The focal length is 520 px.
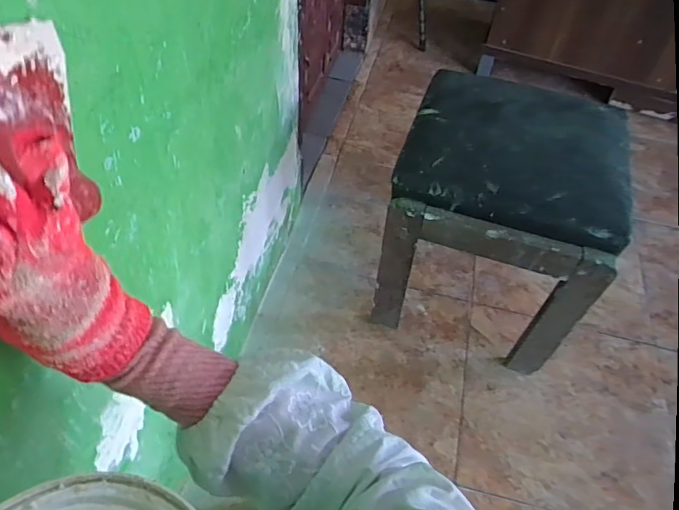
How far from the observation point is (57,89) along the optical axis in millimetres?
340

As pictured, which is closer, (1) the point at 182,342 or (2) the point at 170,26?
(1) the point at 182,342

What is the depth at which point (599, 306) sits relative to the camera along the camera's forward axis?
120.1cm

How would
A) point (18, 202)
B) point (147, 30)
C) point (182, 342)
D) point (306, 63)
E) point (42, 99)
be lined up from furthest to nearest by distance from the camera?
point (306, 63)
point (147, 30)
point (182, 342)
point (42, 99)
point (18, 202)

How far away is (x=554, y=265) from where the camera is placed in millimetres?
824

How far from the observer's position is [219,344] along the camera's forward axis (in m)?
0.887

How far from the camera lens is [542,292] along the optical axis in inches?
45.65

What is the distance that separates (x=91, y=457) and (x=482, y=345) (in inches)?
32.20

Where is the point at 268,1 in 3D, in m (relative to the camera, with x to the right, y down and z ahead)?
(-0.105, -0.371, 0.762)

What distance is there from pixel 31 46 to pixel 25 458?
0.313 m

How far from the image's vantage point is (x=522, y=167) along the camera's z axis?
31.73 inches

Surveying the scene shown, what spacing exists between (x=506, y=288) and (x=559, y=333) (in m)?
0.259

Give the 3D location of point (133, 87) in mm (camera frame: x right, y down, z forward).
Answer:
(-180, -146, 455)

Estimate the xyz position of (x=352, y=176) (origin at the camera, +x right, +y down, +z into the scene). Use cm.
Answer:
(3.5, -21.8, 144.4)

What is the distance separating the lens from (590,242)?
2.623 ft

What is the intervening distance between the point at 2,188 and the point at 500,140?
0.765 m

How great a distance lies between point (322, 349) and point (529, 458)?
0.439 m

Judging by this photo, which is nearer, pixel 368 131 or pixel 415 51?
pixel 368 131

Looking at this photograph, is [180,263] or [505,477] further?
[505,477]

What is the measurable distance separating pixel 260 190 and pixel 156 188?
0.398 metres

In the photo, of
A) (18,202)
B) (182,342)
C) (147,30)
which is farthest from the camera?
(147,30)

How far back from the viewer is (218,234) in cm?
76.3

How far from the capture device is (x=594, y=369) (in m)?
1.101
